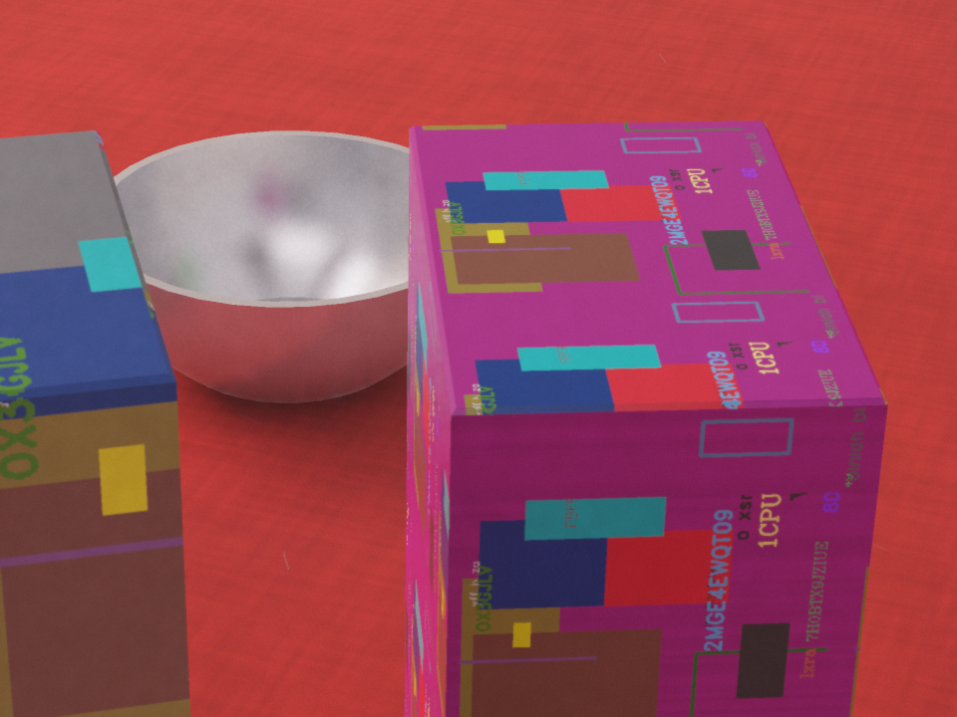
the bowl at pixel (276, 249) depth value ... 73.9 centimetres
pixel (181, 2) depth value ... 94.2 centimetres
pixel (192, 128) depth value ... 84.6 centimetres
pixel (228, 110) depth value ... 85.9 centimetres
